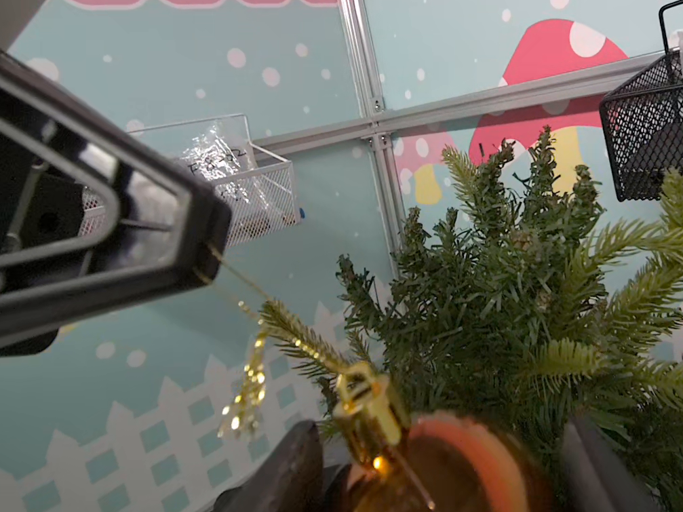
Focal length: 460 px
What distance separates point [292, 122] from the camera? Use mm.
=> About 776 mm.
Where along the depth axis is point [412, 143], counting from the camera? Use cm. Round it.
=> That's 79 cm.
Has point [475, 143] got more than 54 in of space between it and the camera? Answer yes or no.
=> no
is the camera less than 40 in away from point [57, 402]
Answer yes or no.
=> yes
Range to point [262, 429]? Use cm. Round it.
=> 81 cm.
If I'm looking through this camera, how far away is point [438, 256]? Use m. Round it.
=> About 0.22 m from the camera.
